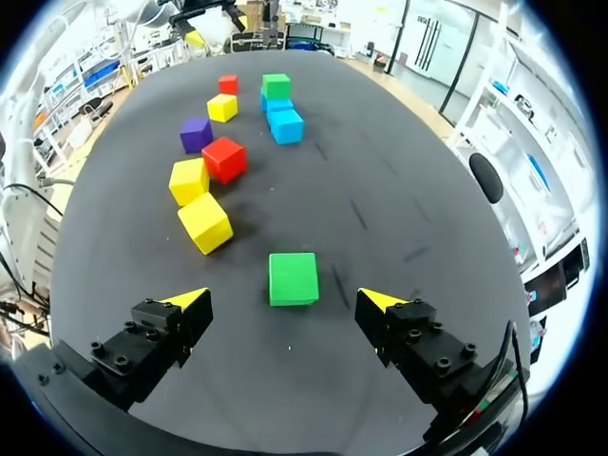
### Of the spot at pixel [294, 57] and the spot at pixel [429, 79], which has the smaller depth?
Looks like the spot at pixel [294, 57].

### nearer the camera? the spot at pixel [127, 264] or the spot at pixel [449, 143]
The spot at pixel [127, 264] is closer to the camera.

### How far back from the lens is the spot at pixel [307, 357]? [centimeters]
Somewhere near 11.7 centimeters.

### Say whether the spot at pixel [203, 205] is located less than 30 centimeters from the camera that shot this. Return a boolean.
true

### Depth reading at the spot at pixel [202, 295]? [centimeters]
Approximately 9.0 centimeters.

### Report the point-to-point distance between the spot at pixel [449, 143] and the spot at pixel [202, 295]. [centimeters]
Just about 162.0 centimeters.

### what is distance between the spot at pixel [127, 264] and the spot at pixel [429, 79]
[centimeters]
About 437.5 centimeters.

